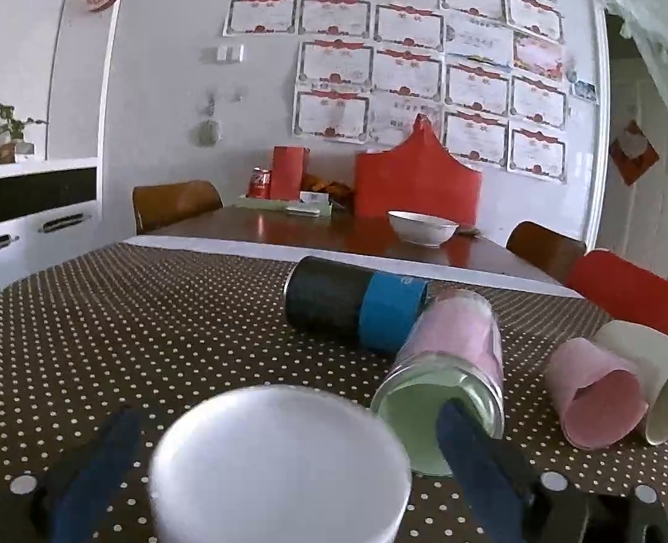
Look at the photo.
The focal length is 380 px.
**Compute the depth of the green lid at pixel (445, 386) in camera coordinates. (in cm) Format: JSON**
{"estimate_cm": 16.7}

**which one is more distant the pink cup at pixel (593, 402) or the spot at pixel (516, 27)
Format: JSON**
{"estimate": "spot at pixel (516, 27)"}

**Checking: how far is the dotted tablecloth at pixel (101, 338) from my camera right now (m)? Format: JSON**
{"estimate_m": 0.264}

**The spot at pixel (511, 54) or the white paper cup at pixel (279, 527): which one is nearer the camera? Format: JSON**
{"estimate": "white paper cup at pixel (279, 527)"}

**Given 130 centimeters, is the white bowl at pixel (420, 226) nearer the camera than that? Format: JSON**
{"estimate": true}

